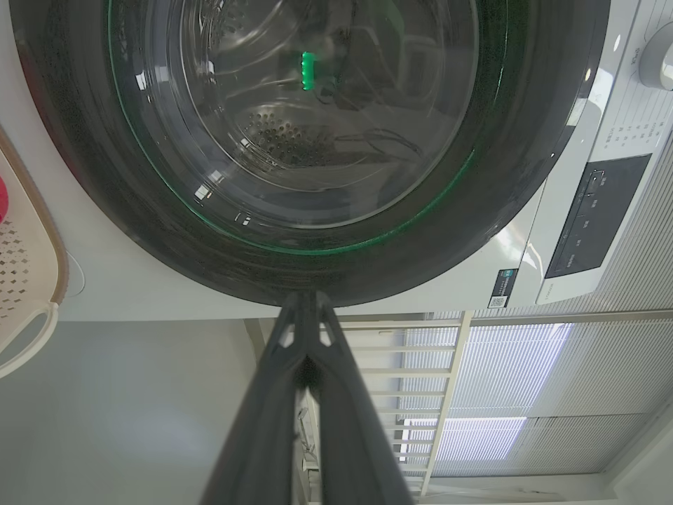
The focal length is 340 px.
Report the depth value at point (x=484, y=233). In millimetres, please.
370 millimetres.
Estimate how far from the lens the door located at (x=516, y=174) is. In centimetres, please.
It's roughly 33.6 centimetres from the lens.
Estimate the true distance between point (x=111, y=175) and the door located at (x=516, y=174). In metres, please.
roughly 0.399 metres
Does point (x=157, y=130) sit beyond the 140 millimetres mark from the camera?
Yes.
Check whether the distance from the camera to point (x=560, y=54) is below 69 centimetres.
Yes.
